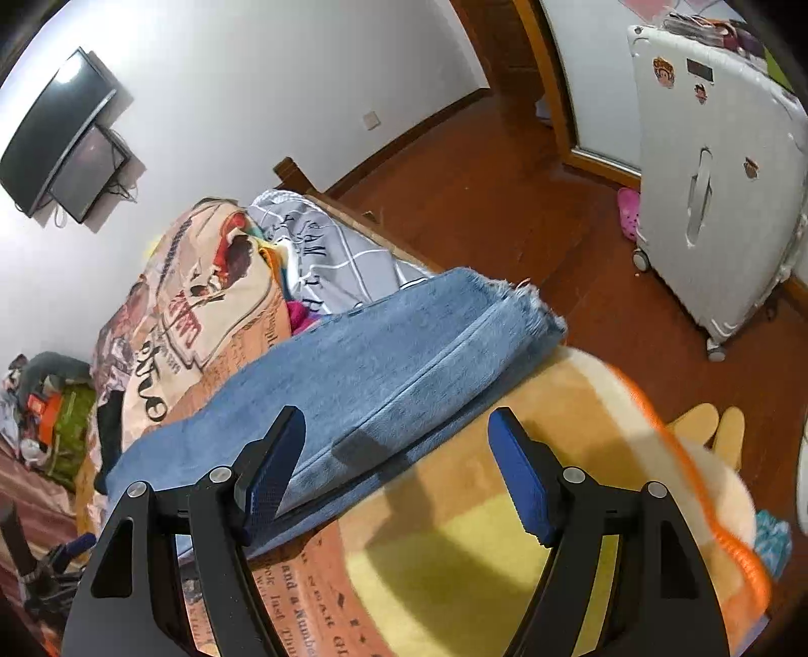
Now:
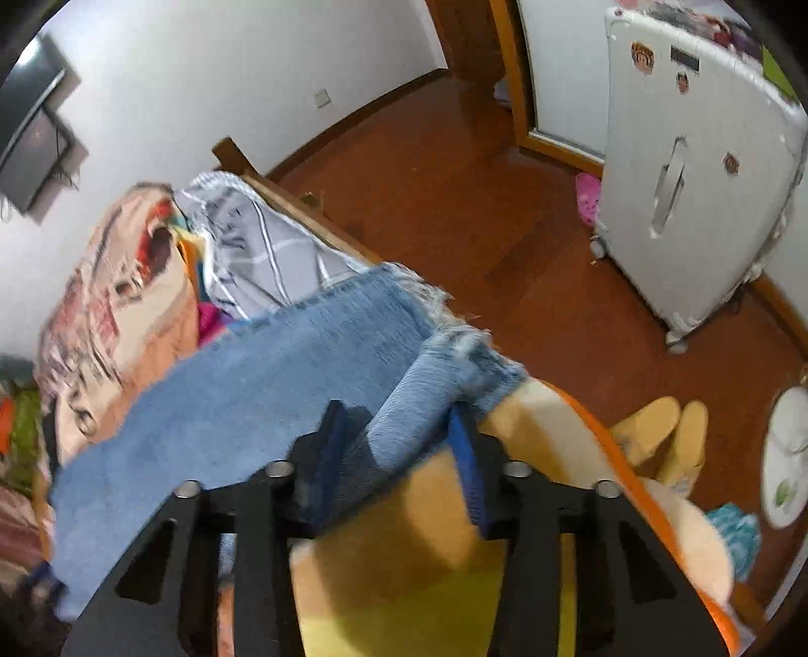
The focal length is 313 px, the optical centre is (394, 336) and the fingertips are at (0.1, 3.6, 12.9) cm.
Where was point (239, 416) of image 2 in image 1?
[346, 382]
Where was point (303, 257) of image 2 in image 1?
[382, 265]
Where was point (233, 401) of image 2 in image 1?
[340, 370]
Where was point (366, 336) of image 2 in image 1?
[452, 309]
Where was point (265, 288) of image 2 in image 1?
[348, 290]
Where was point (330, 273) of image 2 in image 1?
[408, 278]
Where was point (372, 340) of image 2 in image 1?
[457, 312]
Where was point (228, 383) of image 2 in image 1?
[334, 357]
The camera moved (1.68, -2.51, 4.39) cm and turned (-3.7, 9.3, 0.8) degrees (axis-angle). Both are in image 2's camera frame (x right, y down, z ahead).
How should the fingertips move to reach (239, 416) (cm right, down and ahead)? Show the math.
Same point in image 1: (346, 382)
Lens distortion: too large to triangulate
Estimated depth ≈ 13.6 cm
Right of the camera ≈ -7.6 cm
Down from the camera ≈ 3.9 cm
Offset = (right, down, depth) − fingertips = (-7.6, 3.9, 13.6) − (0.1, 3.6, 12.9) = (-7.7, 0.3, 0.7) cm
Between the fingers? no
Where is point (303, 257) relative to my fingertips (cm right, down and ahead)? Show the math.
Same point in image 1: (382, 265)
Lens distortion: too large to triangulate
Estimated depth ≈ 27.5 cm
Right of the camera ≈ -8.4 cm
Down from the camera ≈ -7.3 cm
Offset = (right, down, depth) − fingertips = (-8.4, -7.3, 27.5) − (0.1, 3.6, 12.9) = (-8.5, -10.9, 14.6) cm
Between the fingers? no
